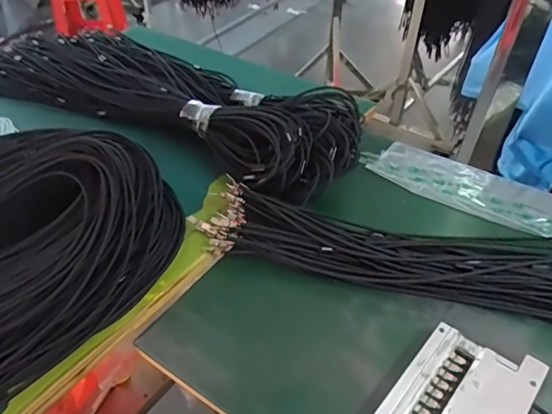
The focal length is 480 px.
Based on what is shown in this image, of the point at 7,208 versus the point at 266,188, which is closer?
the point at 7,208

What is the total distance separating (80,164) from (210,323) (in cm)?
23.5

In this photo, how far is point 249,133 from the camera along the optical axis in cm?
65.4

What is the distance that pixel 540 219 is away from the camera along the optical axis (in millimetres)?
634

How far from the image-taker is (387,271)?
54.0 centimetres

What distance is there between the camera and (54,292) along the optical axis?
0.450 meters

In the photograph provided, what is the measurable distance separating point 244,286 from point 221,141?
234 mm

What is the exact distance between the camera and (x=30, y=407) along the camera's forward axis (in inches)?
16.41

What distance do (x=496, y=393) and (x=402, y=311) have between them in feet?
0.375

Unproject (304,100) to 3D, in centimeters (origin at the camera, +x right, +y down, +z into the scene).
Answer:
(3.9, -14.6, 66.5)

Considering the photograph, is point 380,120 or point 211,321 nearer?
point 211,321

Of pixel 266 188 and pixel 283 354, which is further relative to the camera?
pixel 266 188

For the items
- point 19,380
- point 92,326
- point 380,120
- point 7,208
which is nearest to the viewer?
point 19,380

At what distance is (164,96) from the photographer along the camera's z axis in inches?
29.30

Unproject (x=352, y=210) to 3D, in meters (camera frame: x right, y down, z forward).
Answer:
(0.118, 0.006, 0.751)

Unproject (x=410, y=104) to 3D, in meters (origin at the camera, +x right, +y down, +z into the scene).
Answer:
(0.561, -0.429, 2.059)

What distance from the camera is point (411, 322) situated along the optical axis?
0.501m

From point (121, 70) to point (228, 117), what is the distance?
0.241 meters

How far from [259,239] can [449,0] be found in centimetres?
165.4

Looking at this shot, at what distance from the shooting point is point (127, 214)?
51.1 cm

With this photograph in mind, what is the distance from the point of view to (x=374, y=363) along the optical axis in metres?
0.468

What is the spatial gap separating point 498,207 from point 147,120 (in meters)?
0.539

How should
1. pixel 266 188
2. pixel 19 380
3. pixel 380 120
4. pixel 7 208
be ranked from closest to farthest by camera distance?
pixel 19 380 < pixel 7 208 < pixel 266 188 < pixel 380 120
